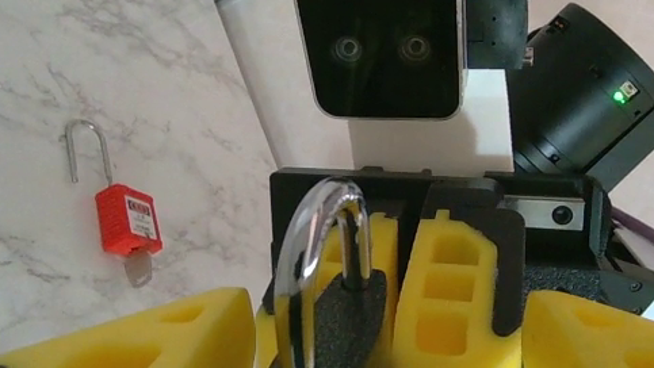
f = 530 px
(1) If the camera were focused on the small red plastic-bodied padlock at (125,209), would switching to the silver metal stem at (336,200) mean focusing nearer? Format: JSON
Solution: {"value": "yes"}
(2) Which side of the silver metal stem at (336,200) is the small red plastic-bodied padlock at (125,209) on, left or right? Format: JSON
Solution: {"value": "left"}
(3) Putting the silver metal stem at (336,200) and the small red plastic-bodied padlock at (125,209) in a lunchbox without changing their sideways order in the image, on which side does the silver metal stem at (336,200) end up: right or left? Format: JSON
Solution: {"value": "right"}
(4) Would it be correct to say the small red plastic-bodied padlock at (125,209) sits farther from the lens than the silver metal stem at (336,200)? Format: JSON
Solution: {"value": "yes"}
